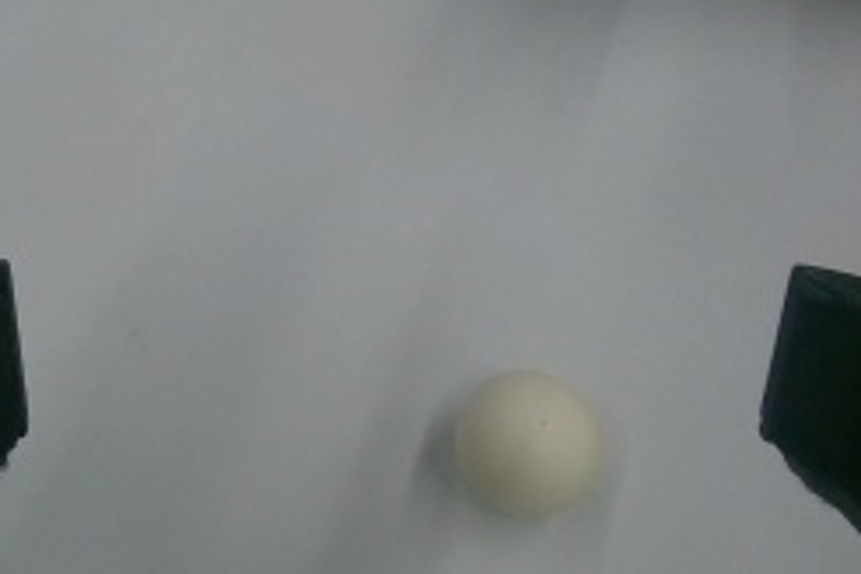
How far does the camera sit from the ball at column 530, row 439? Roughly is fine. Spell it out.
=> eight inches
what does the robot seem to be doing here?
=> it looks like it's getting ready to pick something up.
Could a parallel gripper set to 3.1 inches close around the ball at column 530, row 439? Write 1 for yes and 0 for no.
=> 1
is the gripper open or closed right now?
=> the gripper is open.
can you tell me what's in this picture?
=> a smooth, cream-colored ball sits on a plain pale grey surface, with dark gripper fingers at the left and right edges.
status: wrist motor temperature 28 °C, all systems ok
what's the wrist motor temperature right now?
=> the wrist motor is at 28 °C.
